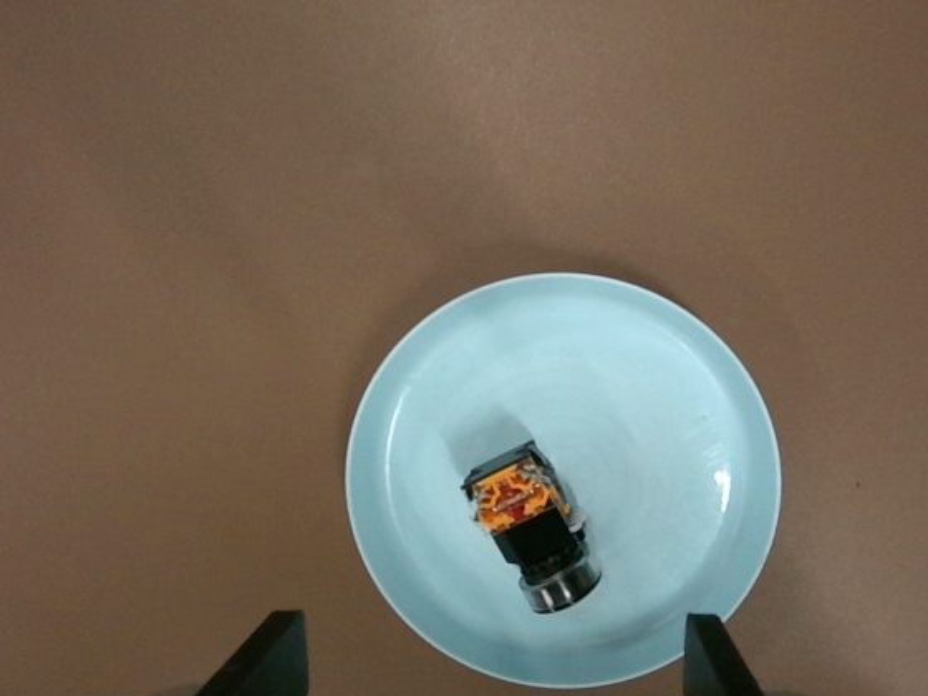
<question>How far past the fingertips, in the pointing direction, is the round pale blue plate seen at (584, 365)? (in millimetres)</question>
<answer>121</answer>
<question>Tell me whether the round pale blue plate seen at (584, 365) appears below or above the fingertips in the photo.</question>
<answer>above</answer>
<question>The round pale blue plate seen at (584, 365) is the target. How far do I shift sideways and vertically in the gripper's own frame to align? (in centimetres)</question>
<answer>right by 3.1 / up by 6.9</answer>
